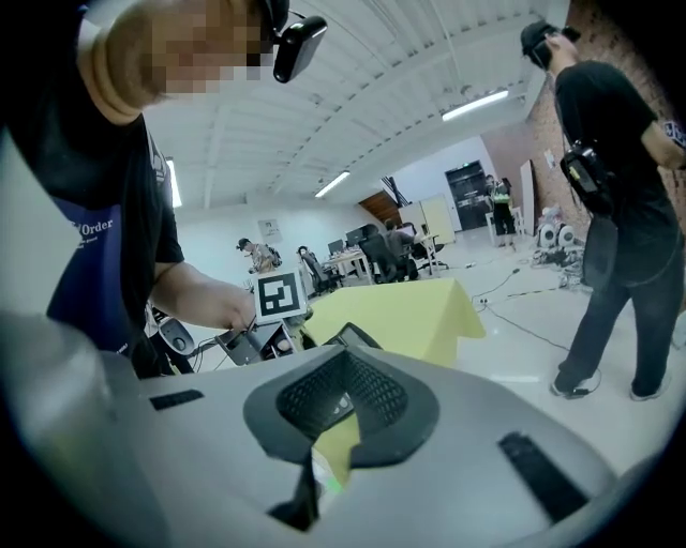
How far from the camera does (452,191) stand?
6.32 m

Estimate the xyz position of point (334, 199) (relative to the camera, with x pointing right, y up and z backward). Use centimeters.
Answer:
(-32.0, 233.8, -513.4)

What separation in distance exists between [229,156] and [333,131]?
1708mm

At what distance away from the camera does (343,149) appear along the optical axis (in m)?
2.94

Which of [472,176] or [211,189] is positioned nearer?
[211,189]

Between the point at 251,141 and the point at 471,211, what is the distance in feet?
27.49

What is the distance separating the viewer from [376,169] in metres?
3.87

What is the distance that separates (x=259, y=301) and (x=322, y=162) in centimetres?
393.0

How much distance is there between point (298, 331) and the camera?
213mm

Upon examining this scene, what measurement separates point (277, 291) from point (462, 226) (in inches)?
346.40

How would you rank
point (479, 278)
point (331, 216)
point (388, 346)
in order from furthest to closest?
point (331, 216), point (479, 278), point (388, 346)

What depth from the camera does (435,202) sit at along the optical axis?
16.392 ft

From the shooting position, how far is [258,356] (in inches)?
7.38

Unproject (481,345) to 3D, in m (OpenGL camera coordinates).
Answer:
(1.037, -0.570, -0.948)

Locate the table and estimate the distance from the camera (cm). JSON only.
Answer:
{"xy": [397, 310], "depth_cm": 47.1}

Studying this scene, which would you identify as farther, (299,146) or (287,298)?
(299,146)

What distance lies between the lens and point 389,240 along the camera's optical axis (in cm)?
212.1

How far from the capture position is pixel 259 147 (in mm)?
2074

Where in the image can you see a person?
(616, 214)
